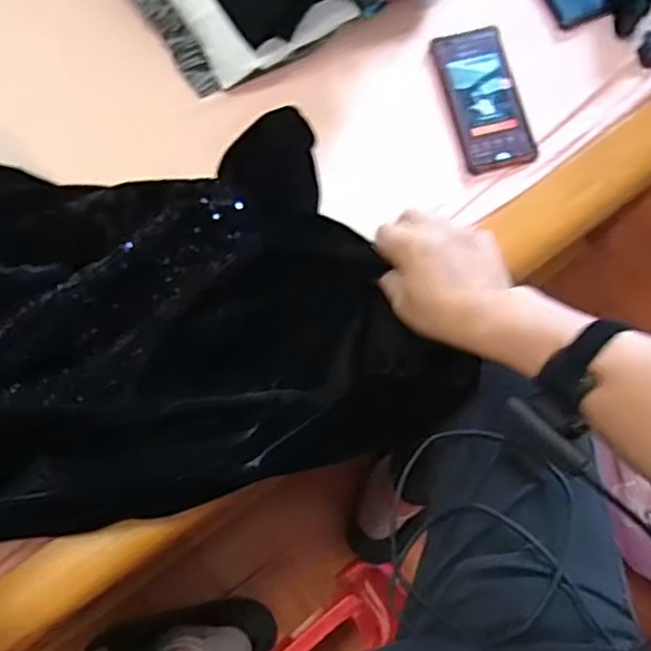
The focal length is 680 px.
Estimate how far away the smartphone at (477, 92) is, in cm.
73.8
